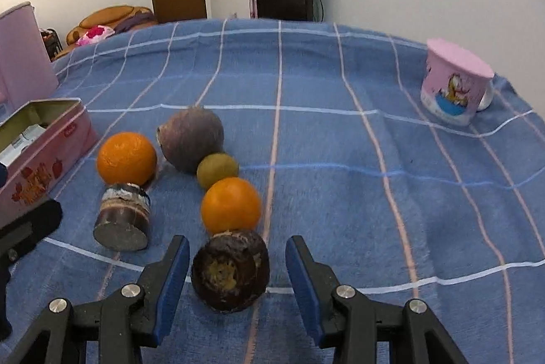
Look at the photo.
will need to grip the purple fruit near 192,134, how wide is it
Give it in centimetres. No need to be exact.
Somewhere near 5 cm.
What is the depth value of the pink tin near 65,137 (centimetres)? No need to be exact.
That's 20 cm.
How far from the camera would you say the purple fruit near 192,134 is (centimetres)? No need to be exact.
Close to 17 cm.
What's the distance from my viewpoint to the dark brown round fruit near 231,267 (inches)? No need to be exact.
About 4 in from the camera.
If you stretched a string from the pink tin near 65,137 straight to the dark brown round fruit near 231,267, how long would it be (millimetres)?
The distance is about 197 mm.
